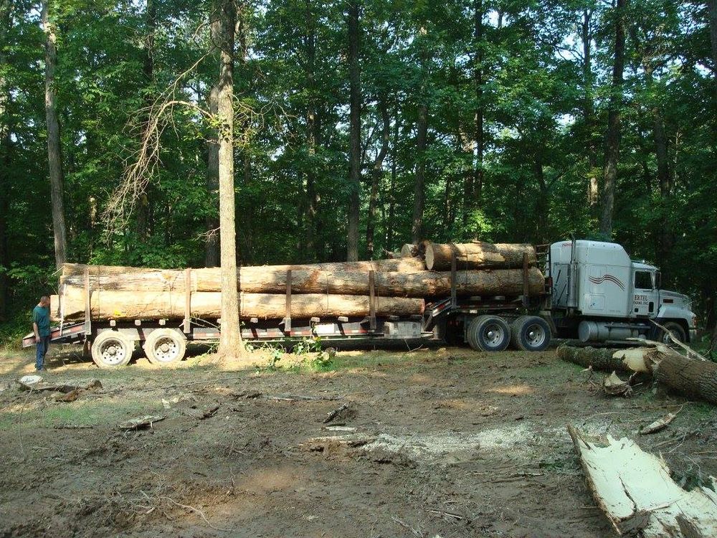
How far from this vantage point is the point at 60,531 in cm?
420

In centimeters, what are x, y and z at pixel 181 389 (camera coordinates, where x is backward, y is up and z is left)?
(-958, -205, 301)

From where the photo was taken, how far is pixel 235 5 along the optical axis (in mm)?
13070

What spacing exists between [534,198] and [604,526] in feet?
76.9

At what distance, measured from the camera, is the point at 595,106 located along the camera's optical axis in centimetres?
2166

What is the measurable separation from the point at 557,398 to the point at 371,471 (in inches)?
170

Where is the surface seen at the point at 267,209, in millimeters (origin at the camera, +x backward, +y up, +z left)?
(-25062, 2664, 4068)

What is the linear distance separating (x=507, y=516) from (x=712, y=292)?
26175 millimetres

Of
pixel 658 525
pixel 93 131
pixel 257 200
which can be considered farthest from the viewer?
pixel 257 200

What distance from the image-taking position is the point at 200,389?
9.55 meters

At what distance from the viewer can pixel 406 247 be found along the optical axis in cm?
1681

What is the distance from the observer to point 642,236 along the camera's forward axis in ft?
91.0

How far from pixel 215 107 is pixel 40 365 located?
8.95 metres

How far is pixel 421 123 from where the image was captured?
23.7 meters

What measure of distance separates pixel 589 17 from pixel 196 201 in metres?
18.2

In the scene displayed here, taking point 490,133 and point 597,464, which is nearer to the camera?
point 597,464

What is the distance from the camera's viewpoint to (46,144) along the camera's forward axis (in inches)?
913

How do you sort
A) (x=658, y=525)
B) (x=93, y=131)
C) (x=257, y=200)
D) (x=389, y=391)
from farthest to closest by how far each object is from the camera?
1. (x=257, y=200)
2. (x=93, y=131)
3. (x=389, y=391)
4. (x=658, y=525)

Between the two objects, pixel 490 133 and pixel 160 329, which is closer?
pixel 160 329

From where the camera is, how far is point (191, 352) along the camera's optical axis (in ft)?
51.4

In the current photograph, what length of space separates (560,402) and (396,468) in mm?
3922

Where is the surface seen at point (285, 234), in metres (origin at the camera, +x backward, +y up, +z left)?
(-26.78, 1.65, 3.46)

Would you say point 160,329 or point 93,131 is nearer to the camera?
point 160,329
